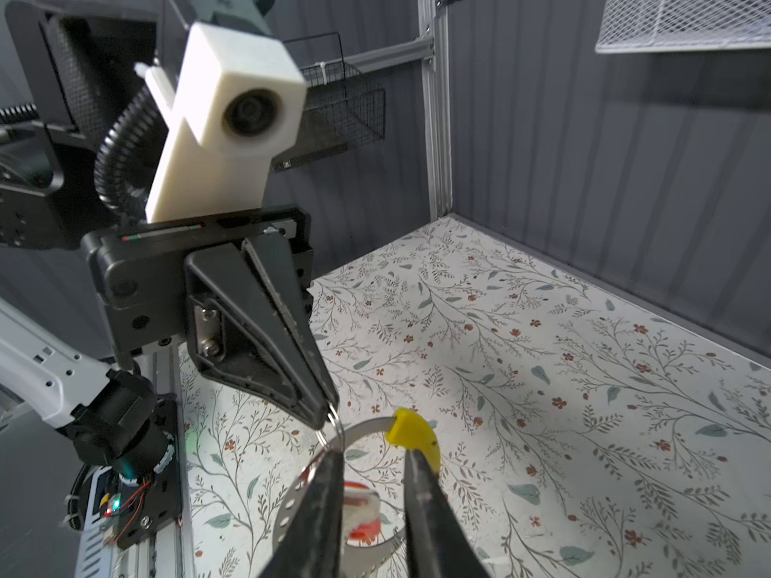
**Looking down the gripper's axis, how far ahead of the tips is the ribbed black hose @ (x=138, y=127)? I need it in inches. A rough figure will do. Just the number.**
3

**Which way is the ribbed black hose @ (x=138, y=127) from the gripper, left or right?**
left

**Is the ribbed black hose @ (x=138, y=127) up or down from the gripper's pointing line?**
up

